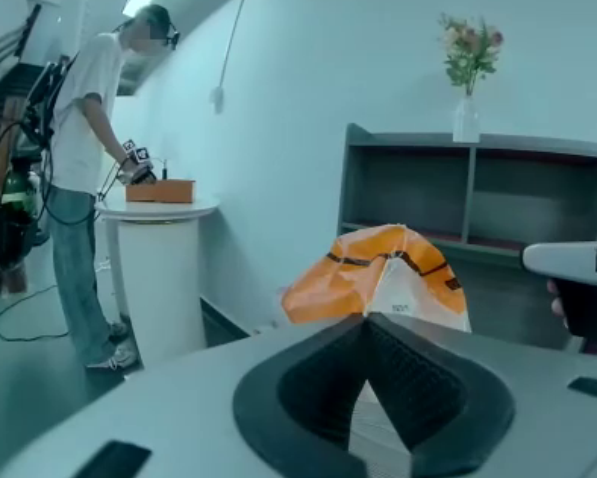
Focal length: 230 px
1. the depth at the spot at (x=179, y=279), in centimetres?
It's 90.0 cm away.
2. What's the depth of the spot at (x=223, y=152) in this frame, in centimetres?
It's 122.1 cm away.
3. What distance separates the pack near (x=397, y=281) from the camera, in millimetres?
122 mm from the camera.
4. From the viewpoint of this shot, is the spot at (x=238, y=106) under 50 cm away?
no
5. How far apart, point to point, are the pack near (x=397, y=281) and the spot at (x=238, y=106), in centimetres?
It's about 126.8 cm.
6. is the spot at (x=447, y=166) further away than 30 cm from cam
yes
